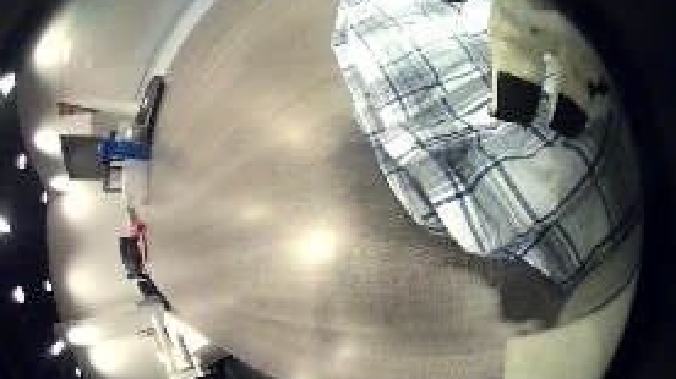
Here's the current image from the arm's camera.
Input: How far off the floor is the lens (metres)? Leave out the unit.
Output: 0.124
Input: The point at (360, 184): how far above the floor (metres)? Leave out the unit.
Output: 0.000
